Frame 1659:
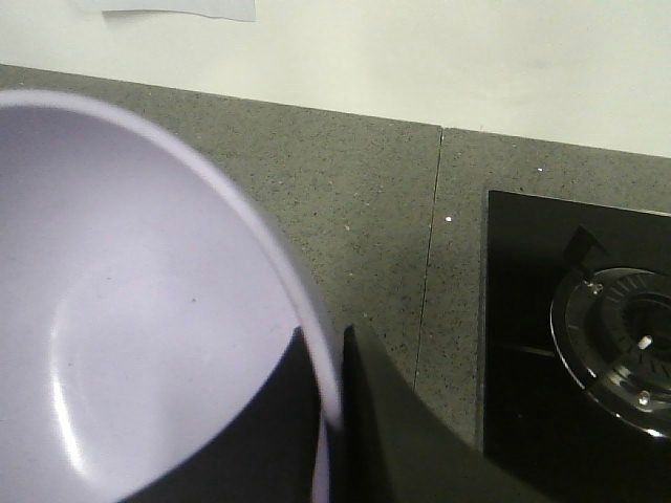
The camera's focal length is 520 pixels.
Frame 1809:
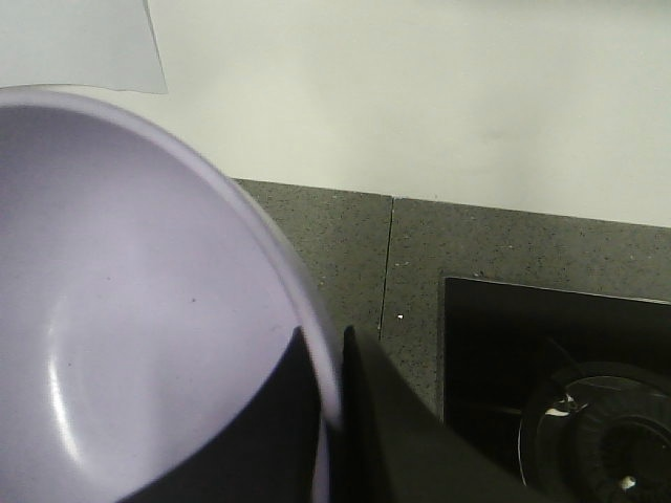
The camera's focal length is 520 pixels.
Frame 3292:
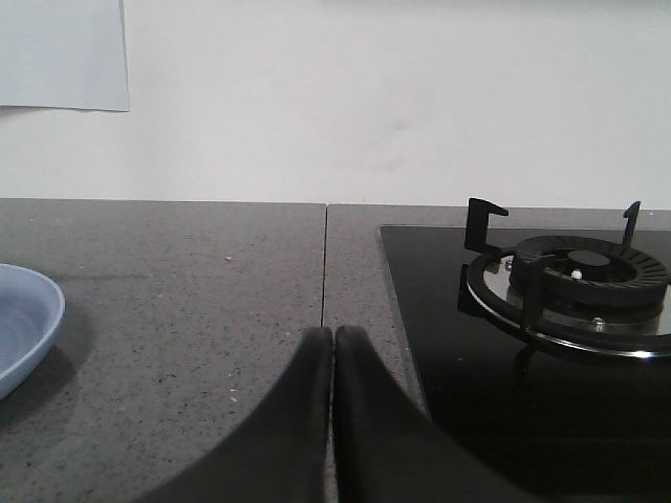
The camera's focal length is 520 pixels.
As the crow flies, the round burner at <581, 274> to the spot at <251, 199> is 40.7 cm.
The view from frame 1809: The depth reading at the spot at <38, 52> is 50.1 cm.
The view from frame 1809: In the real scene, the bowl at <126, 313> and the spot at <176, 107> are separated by 43.1 cm, point to point.
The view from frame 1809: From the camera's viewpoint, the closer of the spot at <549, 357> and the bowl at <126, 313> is the bowl at <126, 313>.
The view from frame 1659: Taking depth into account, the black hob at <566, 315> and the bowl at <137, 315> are 43.5 cm apart.
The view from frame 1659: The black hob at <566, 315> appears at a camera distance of 48.9 cm.
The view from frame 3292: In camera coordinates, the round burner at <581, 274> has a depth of 39.3 cm.
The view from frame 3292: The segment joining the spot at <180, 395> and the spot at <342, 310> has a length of 13.8 cm.
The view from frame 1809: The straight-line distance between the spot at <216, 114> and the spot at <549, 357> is 39.9 cm.
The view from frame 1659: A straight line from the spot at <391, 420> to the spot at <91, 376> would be 11.2 cm long.
